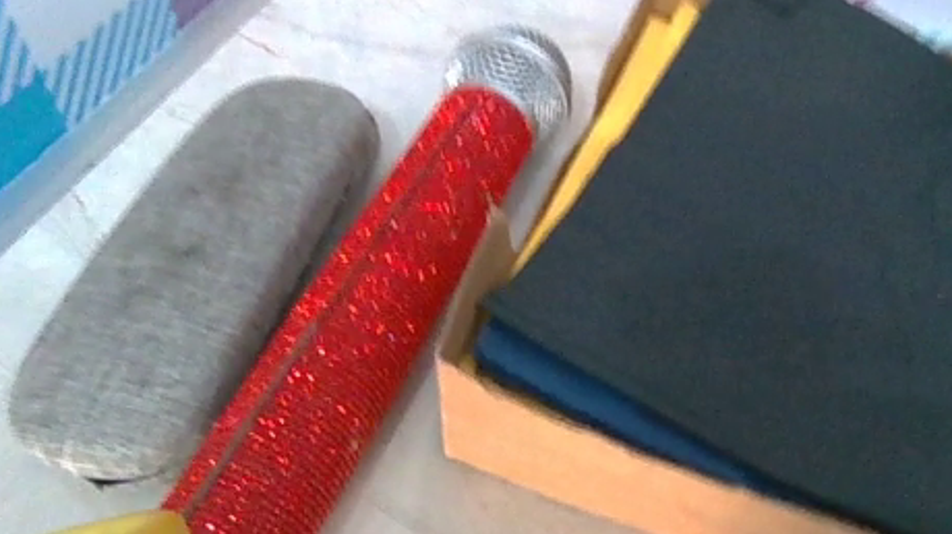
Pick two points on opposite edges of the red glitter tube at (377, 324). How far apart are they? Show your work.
Actual size: about 3.9 cm
Edge pixels: (310, 285), (423, 351)
Apparent size = sqrt((423 - 310)^2 + (351 - 285)^2) = 131 px
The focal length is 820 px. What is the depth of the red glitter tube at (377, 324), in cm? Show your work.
Distance from the camera = focal length * actual size / apparent size = 820 * 3.9 / 131 = 24.4 cm
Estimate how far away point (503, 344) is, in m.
0.235
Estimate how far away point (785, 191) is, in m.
0.286
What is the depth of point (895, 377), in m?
0.237
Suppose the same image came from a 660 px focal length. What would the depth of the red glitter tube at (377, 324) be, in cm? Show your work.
Distance from the camera = focal length * actual size / apparent size = 660 * 3.9 / 131 = 19.6 cm
